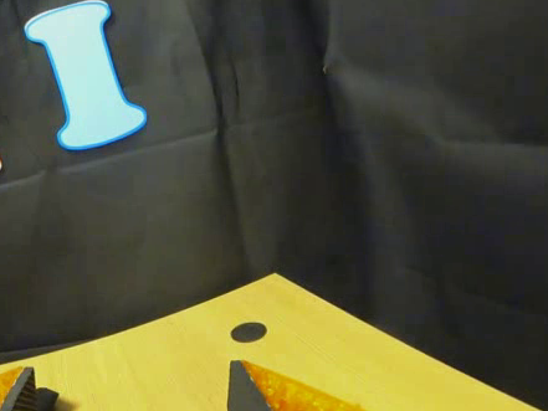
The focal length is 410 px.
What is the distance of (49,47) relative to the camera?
0.574m

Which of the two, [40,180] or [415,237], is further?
[415,237]

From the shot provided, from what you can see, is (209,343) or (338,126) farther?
(338,126)

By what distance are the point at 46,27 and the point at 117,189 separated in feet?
1.158

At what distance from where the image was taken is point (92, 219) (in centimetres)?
64.6

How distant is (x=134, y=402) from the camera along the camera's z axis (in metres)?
0.430

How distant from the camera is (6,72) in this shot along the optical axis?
546 millimetres

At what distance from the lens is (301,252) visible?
0.873 metres

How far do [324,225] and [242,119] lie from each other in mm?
316

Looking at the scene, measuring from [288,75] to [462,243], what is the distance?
53.0cm

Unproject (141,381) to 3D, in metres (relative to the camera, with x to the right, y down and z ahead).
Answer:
(-0.158, 0.264, 0.473)

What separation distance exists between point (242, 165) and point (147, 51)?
29.3 cm

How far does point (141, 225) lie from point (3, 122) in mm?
316

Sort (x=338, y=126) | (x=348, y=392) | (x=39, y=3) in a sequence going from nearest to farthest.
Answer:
(x=348, y=392) → (x=39, y=3) → (x=338, y=126)

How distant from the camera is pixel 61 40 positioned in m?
0.582

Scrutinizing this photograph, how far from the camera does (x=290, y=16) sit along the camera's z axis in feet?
2.596

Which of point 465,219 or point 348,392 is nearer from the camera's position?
point 348,392

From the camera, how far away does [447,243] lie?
843mm

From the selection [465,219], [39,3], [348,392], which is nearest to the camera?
[348,392]

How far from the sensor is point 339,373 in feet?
1.505

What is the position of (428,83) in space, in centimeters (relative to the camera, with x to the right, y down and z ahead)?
(33.7, -27.1, 77.1)

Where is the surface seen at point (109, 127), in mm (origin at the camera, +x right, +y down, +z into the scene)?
(-268, -155, 640)

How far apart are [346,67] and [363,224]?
403 mm
